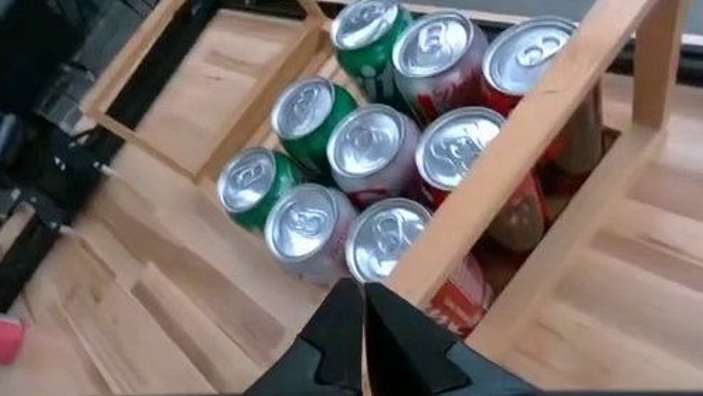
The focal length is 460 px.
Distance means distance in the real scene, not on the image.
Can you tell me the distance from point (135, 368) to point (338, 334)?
0.496m

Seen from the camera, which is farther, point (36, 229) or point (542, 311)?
point (36, 229)

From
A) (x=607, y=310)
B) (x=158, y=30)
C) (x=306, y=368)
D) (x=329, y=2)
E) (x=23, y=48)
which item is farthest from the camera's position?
(x=23, y=48)

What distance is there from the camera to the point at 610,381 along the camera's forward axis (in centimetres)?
28.9

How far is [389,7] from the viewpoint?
13.33 inches

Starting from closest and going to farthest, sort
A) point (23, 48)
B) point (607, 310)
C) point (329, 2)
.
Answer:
point (607, 310)
point (329, 2)
point (23, 48)

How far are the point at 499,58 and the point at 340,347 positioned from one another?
0.827ft

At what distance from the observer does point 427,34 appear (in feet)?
1.026

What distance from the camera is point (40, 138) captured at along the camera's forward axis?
646 millimetres

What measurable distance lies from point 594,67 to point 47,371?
25.76 inches

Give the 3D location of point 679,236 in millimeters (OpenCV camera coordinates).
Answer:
(215, 25, 309)

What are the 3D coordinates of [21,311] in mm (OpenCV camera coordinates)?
(-478, 164, 631)

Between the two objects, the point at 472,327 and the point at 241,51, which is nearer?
the point at 472,327

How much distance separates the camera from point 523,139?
20.6 cm

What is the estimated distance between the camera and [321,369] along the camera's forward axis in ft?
0.206

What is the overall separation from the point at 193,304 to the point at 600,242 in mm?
385

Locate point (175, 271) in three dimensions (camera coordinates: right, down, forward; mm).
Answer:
(-204, 85, 517)

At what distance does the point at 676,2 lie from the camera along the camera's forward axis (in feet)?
0.765

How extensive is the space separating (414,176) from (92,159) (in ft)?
1.915

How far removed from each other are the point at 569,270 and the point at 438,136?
0.479 ft

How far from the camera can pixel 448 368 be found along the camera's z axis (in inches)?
2.54

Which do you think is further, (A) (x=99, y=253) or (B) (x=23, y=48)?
(B) (x=23, y=48)

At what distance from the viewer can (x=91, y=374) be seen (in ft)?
1.665
